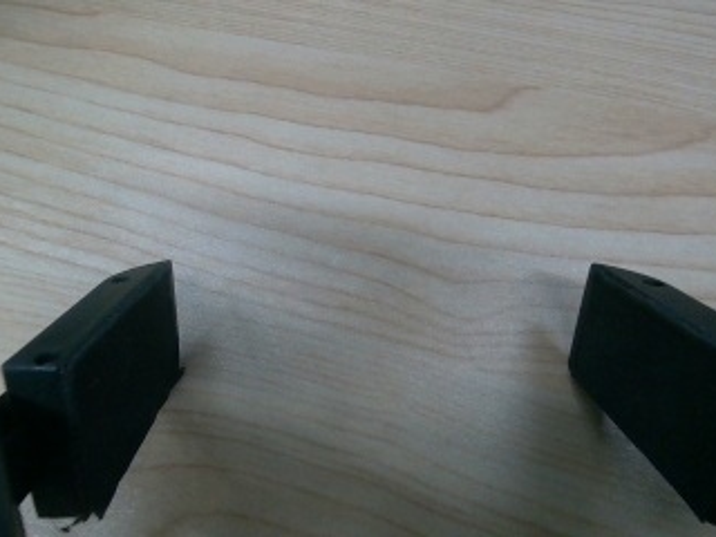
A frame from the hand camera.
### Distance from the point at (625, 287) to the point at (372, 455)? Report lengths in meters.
approx. 0.053m

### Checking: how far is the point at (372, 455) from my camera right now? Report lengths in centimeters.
approx. 9.3cm

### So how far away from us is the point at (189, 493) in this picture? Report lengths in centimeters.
approx. 8.8cm

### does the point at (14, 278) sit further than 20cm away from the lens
no

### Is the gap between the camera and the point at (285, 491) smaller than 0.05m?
no

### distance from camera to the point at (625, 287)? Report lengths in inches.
approx. 3.1in

